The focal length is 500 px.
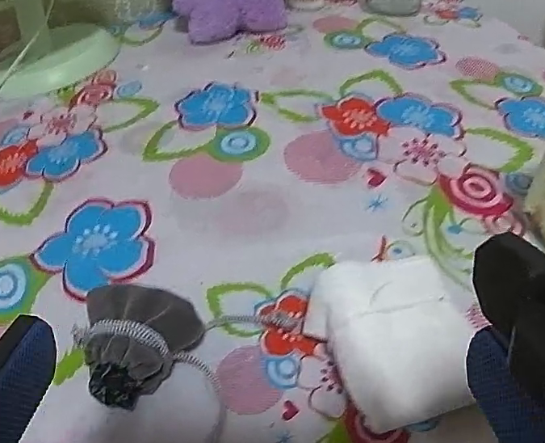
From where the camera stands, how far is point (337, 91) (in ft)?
1.416

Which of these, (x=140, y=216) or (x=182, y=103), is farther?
(x=182, y=103)

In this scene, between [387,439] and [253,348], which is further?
[253,348]

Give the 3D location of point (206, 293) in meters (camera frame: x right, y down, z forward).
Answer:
(-0.037, 0.040, 0.275)

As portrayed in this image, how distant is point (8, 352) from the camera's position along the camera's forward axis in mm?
89

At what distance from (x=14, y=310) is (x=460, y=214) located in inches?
11.21

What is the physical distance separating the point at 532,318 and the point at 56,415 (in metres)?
0.223

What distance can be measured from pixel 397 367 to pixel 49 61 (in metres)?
0.471

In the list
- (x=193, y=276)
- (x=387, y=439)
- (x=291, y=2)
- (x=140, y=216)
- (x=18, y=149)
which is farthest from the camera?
(x=291, y=2)

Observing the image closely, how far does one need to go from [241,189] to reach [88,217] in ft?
0.353

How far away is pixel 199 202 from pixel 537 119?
0.965ft

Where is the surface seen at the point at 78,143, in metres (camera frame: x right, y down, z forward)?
(-0.165, -0.064, 0.398)

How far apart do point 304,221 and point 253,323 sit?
0.270 feet

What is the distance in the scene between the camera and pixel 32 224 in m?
0.323

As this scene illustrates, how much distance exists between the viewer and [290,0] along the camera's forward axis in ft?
1.960

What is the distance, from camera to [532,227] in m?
0.293

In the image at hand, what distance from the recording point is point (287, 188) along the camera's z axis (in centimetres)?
33.7

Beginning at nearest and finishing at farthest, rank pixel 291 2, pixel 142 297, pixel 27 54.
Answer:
pixel 142 297 < pixel 27 54 < pixel 291 2

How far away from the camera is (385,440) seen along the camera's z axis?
205 millimetres

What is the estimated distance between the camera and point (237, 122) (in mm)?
403

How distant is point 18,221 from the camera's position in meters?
0.325

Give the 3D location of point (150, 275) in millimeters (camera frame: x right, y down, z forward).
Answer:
(-71, 32, 286)

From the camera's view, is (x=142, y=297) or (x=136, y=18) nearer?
(x=142, y=297)
